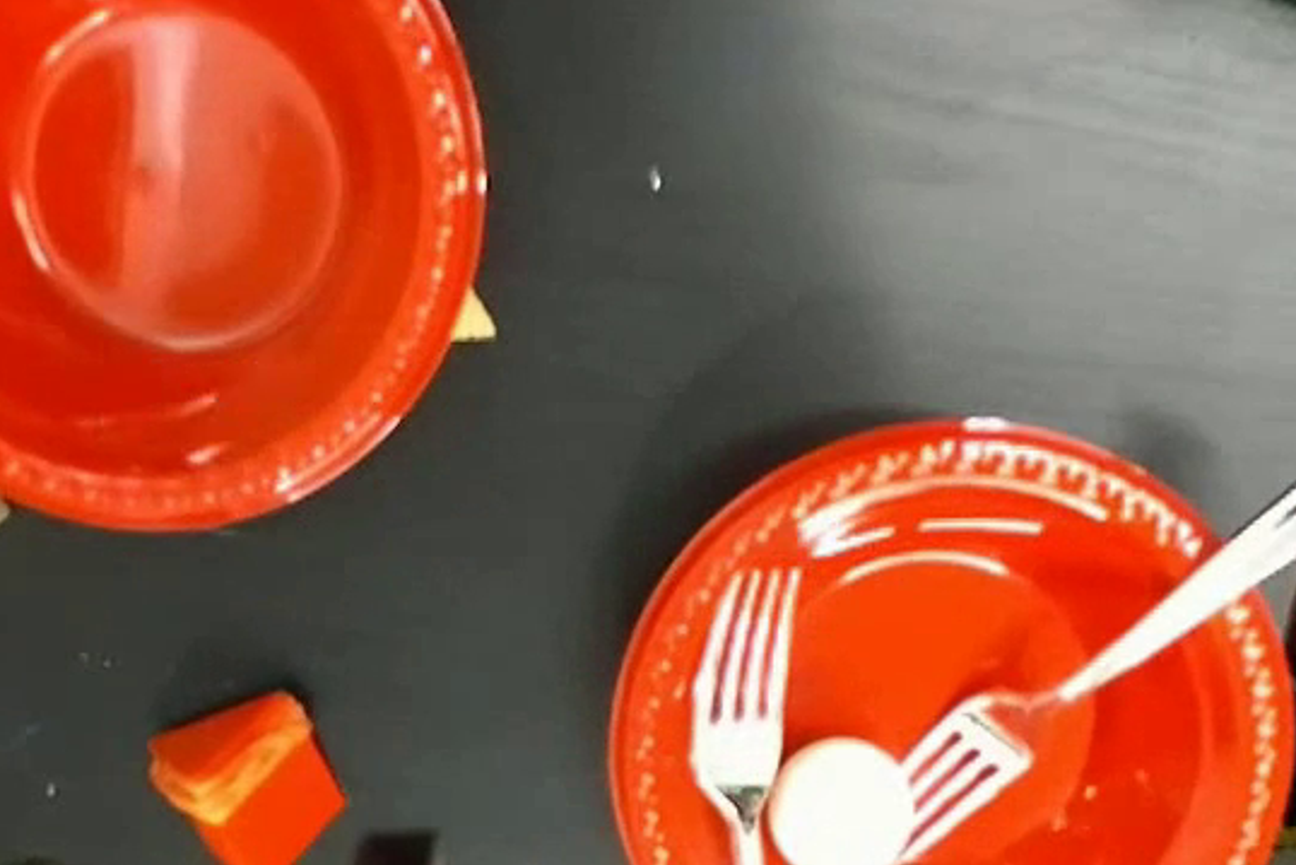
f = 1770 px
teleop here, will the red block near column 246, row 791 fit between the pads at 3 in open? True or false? True.
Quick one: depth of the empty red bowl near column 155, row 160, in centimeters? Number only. 48.1
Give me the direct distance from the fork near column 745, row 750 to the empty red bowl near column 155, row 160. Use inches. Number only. 8.9
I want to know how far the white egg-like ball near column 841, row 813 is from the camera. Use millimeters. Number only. 494
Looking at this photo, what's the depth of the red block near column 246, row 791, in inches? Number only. 19.2
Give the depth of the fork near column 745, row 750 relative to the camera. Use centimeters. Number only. 46.7
